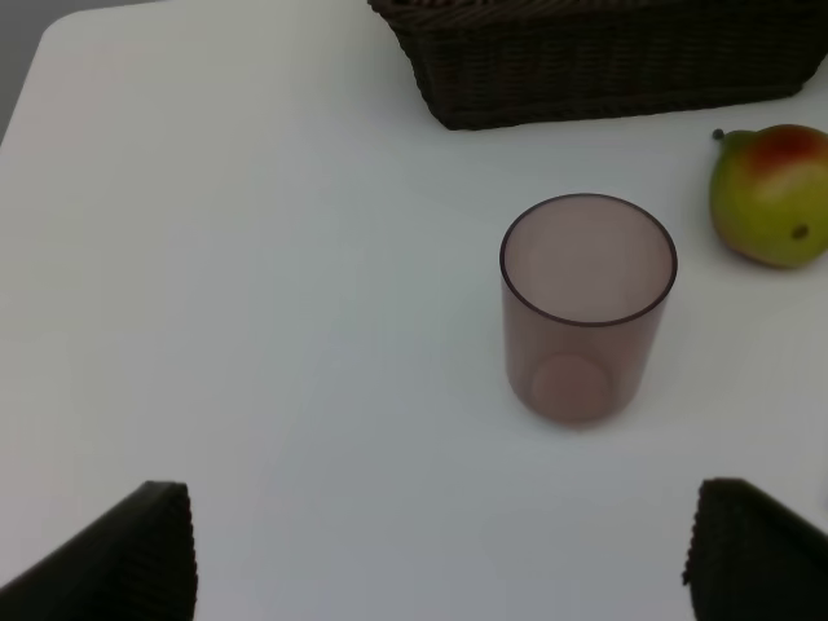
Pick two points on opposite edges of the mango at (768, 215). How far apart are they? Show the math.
True span: about 6.5 cm
Edge pixels: (768, 127), (768, 265)
Apparent span = 265 - 127 = 138 px
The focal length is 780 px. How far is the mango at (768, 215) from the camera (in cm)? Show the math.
Depth = focal length * true span / apparent span = 780 * 6.5 / 138 = 36.7 cm
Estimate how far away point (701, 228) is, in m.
0.411
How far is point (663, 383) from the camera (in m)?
0.361
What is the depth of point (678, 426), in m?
0.348
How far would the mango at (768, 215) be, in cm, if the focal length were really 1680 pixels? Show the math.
Depth = focal length * true span / apparent span = 1680 * 6.5 / 138 = 79.1 cm
